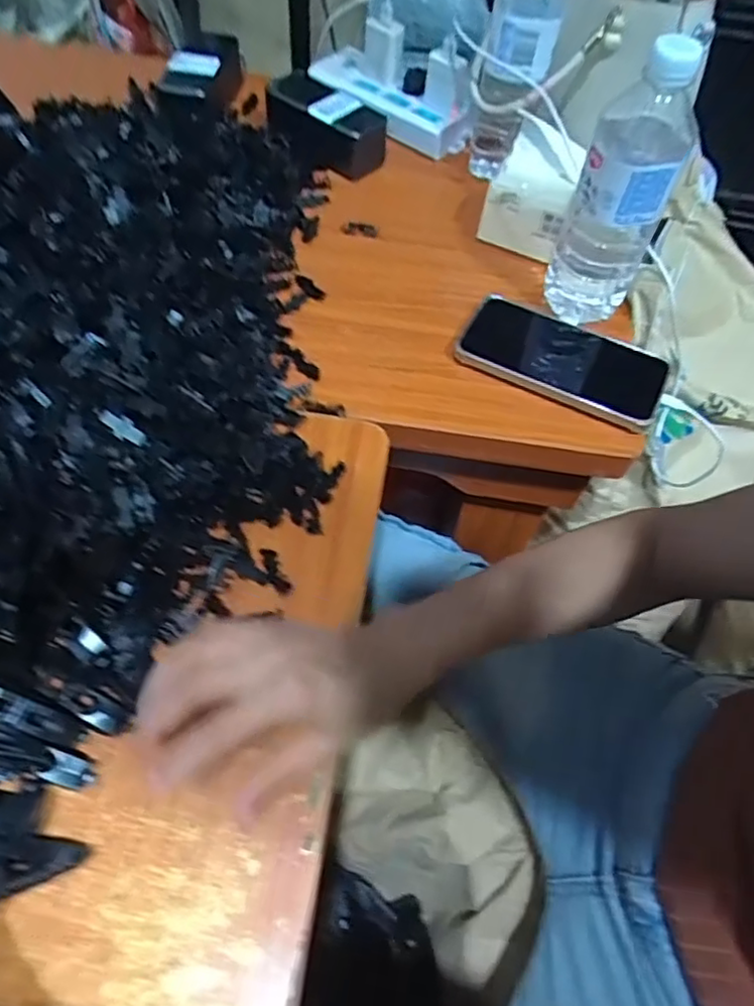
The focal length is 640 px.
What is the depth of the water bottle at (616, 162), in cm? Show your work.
Edge pixels: (688, 34), (560, 321)
True span ≈ 24.1 cm
Span in the image = √((688 - 560)² + (321 - 34)²) = 314 px
Depth = focal length × true span / span in the image = 640 × 24.1 / 314 = 49.1 cm
